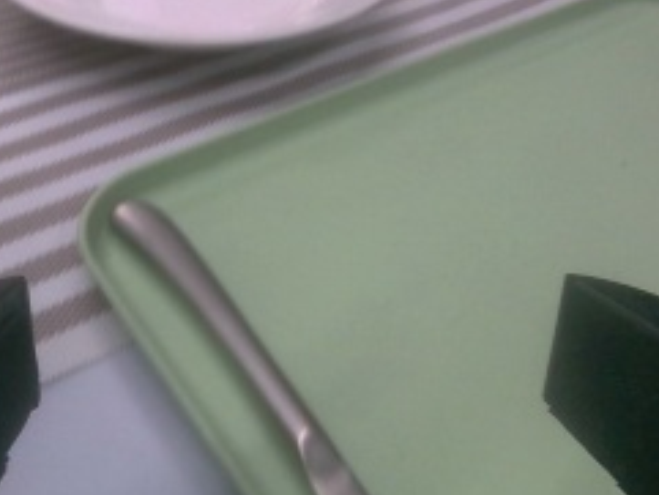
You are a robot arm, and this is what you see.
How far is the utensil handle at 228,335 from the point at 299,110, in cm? 11.0 cm.
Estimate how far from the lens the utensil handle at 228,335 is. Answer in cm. 17.9 cm.
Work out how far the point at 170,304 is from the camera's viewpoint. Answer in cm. 18.4 cm.
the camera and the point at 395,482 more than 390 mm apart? Nope.
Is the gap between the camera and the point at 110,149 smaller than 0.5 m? Yep.
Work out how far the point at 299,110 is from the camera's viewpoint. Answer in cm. 24.8 cm.
